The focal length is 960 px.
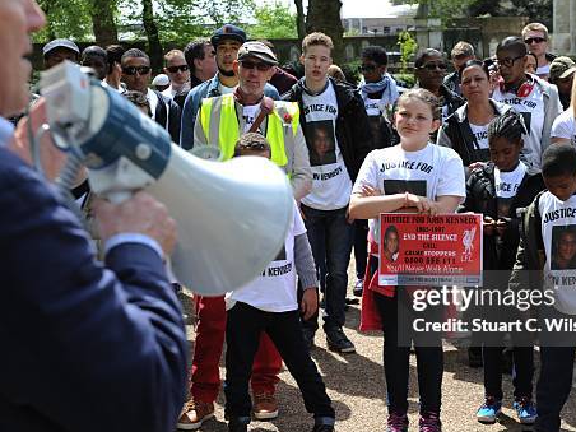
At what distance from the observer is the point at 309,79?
7416 millimetres

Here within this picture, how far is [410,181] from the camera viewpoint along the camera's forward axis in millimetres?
5626

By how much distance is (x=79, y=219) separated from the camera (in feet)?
5.65

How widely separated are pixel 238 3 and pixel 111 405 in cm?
2805

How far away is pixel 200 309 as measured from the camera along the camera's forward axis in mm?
5858

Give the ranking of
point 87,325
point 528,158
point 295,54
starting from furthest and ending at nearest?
point 295,54 → point 528,158 → point 87,325

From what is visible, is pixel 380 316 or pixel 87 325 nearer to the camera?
pixel 87 325

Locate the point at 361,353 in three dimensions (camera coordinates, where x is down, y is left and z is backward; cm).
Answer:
(103, -55, -717)

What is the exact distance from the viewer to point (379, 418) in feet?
19.3

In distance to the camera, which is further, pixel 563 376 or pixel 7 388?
pixel 563 376

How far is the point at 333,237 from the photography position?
7.55m

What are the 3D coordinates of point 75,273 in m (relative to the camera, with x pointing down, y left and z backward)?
(0.09, 0.33, -1.50)

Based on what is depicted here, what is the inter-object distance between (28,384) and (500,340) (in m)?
4.82

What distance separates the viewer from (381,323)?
18.3 feet

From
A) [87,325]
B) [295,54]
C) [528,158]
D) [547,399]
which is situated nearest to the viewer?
[87,325]

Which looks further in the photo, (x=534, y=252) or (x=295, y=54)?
(x=295, y=54)

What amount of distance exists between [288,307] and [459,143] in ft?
7.36

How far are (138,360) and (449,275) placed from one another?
4.15 meters

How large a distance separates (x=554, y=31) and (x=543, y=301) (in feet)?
103

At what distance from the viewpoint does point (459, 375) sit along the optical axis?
670 cm

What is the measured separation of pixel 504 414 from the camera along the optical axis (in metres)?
5.88

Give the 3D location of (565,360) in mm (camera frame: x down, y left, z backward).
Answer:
(799, -1537, -5286)

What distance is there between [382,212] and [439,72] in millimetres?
3167
